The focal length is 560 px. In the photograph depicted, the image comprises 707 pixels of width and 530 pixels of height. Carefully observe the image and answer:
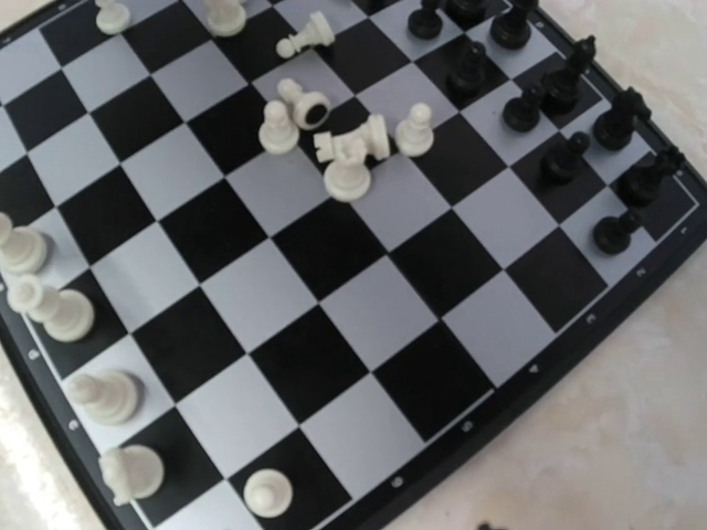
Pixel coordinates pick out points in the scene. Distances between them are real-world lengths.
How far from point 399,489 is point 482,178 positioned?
0.407 ft

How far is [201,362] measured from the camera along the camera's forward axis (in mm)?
197

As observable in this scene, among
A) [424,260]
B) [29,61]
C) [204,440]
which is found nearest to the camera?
[204,440]

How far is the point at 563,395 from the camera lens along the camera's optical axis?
215 mm

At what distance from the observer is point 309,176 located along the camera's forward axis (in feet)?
0.722

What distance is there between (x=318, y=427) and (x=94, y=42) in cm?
19.8

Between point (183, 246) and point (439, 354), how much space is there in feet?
0.339

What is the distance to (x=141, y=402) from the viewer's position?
19.1 centimetres

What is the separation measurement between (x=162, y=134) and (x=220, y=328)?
0.282 ft

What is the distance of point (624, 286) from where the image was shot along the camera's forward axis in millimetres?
213

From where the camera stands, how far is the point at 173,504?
0.182 m

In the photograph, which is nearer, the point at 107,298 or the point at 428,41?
the point at 107,298

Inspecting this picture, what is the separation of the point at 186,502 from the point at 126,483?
0.030 metres

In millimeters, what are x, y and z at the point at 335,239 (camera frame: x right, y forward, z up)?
(-5, 213, 10)

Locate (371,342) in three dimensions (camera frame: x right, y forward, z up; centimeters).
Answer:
(0.8, 20.2, -2.8)

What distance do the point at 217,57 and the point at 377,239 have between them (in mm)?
109

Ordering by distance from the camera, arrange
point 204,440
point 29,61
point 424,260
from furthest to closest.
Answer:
point 29,61 > point 424,260 > point 204,440

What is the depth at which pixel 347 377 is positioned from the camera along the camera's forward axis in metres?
0.198

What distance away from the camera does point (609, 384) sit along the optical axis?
217 millimetres

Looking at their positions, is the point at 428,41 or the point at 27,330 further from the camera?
the point at 428,41

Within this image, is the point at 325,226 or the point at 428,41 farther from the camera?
the point at 428,41

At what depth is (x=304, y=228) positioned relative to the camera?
0.701ft

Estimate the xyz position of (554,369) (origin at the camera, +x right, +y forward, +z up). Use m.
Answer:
(0.077, 0.202, -0.039)
